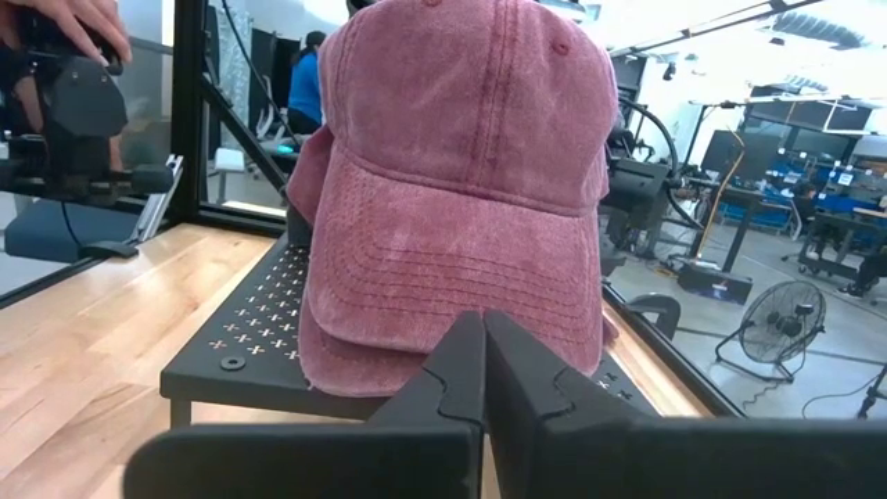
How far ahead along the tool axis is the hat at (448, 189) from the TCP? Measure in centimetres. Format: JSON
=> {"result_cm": 8}
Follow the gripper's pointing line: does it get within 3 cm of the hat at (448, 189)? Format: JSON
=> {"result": true}
